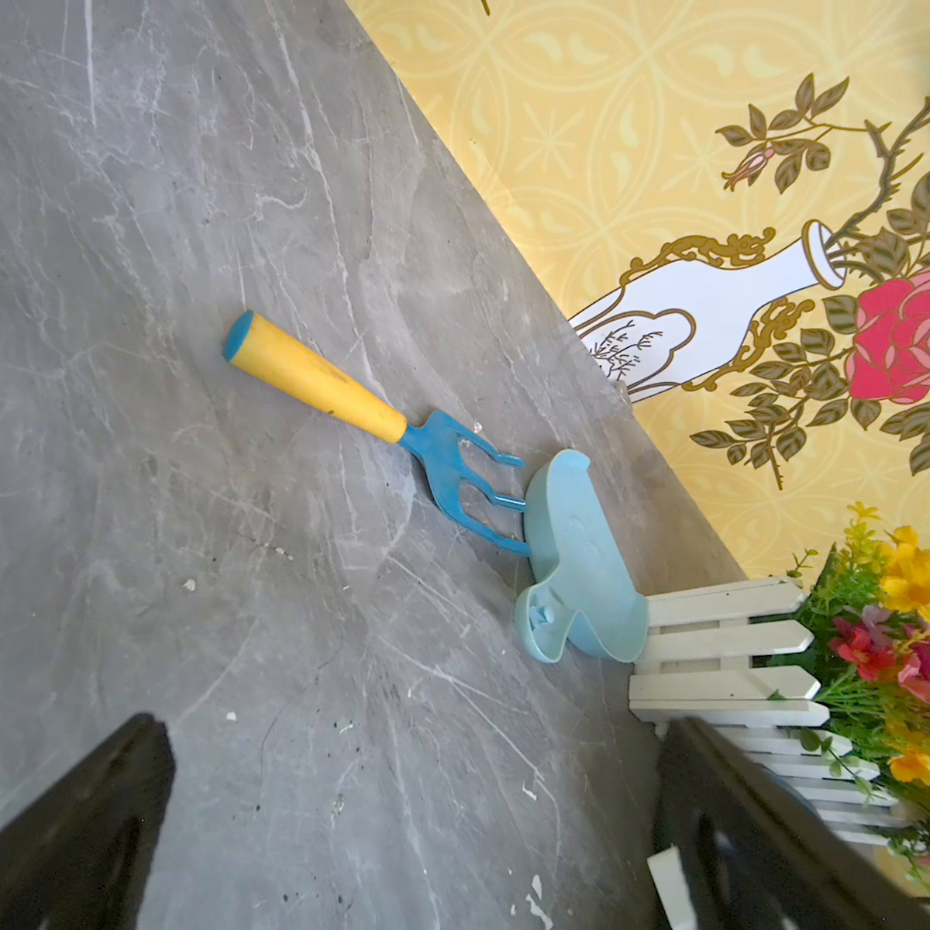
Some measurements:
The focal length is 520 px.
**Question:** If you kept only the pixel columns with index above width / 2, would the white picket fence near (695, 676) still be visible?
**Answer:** yes

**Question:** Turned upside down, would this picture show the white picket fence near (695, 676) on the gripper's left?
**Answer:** yes

